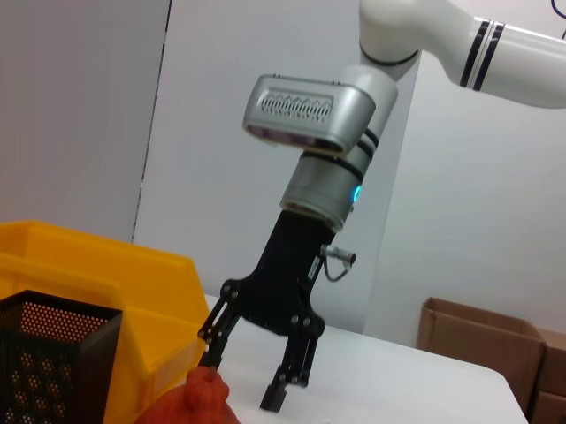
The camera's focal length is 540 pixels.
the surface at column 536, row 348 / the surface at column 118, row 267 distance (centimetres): 235
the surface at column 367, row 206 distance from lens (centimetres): 84
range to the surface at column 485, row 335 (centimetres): 244
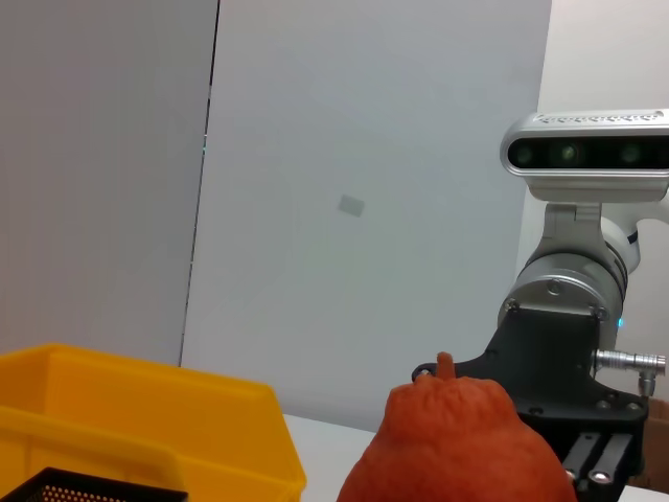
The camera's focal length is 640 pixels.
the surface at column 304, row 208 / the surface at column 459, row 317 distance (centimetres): 23
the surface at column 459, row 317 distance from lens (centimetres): 77
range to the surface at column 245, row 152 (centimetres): 81
